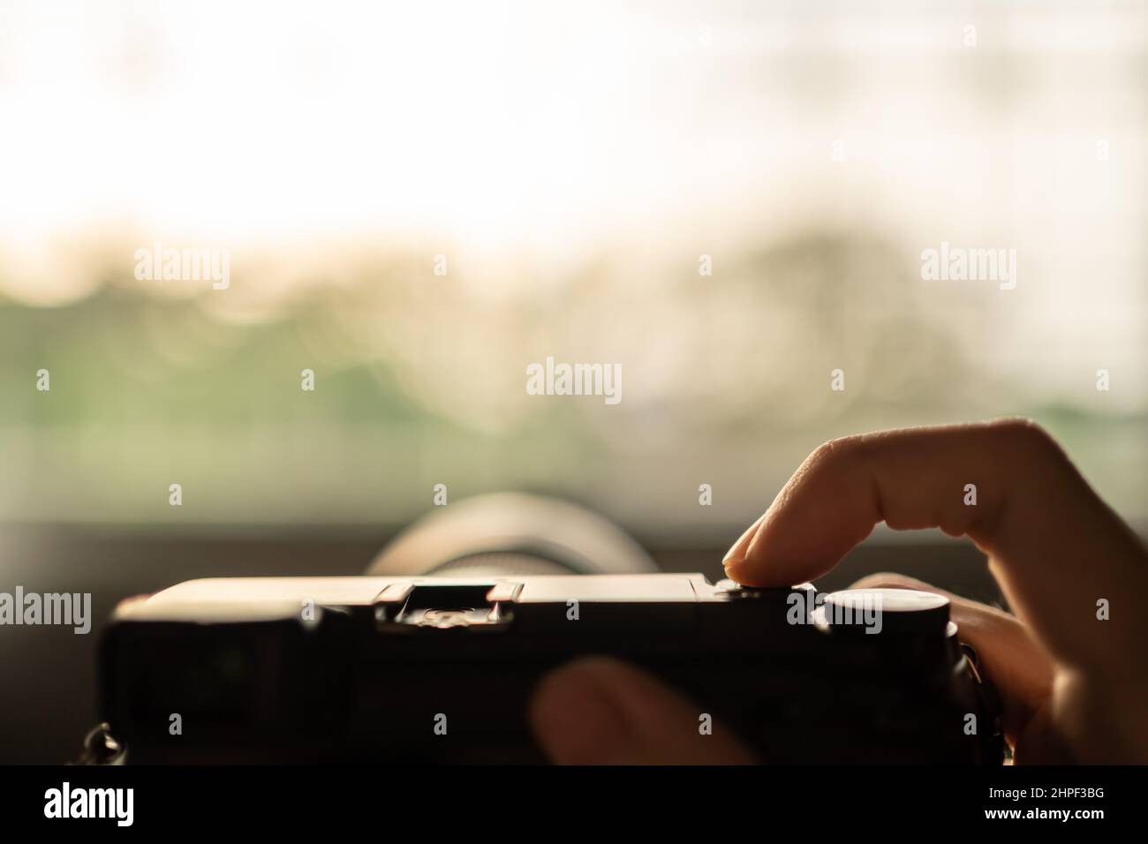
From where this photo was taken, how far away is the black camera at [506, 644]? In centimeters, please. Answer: 14 cm
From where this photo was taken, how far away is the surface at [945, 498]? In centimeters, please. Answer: 15 cm
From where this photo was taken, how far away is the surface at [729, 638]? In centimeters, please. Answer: 14 cm
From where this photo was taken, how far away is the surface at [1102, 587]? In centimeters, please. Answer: 14 cm
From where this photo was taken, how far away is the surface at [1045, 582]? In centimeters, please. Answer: 15 cm
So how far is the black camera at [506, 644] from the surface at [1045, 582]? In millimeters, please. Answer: 80 mm
